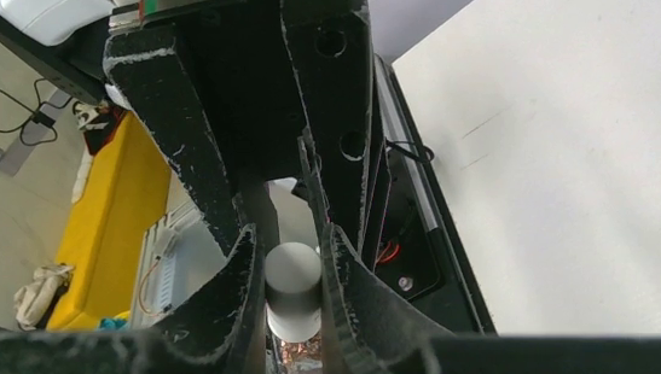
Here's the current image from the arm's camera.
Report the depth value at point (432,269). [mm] 510
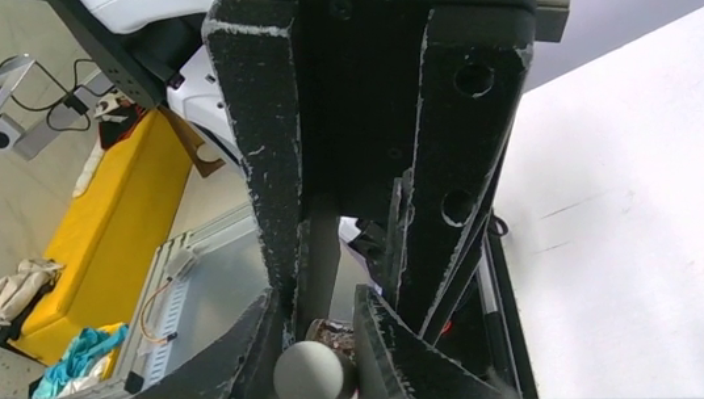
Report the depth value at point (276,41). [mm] 124
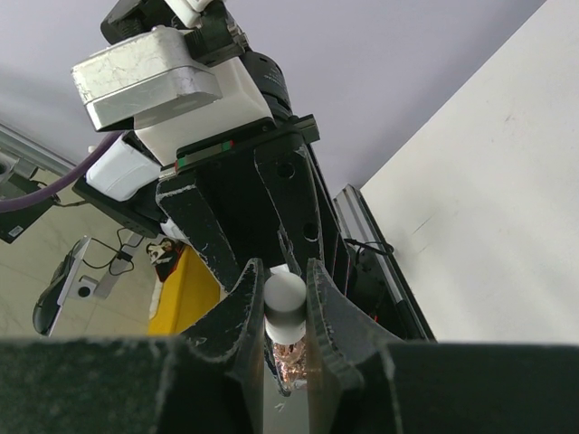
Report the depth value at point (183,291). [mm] 2831
